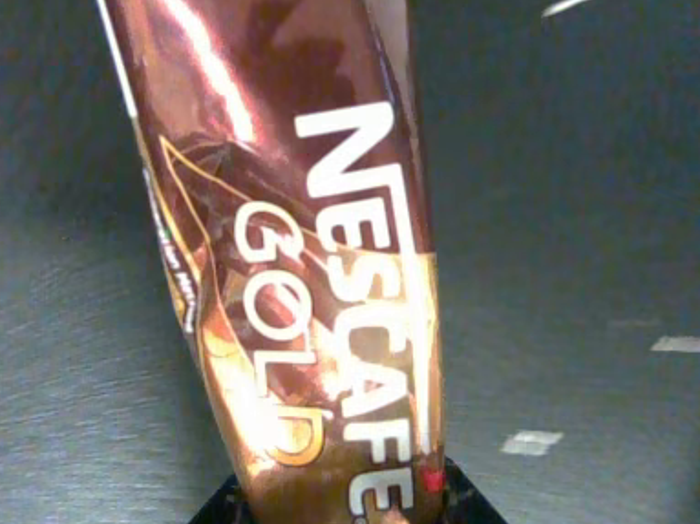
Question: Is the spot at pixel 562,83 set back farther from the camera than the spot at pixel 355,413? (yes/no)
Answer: yes

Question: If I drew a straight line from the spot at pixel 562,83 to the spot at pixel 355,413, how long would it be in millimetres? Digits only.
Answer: 129

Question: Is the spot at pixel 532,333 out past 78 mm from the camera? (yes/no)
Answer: yes

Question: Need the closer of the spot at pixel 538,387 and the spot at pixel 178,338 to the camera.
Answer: spot at pixel 178,338

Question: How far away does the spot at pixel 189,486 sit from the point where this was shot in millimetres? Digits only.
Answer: 140

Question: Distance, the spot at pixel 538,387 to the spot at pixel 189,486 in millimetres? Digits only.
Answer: 102

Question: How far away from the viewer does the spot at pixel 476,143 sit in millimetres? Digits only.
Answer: 158

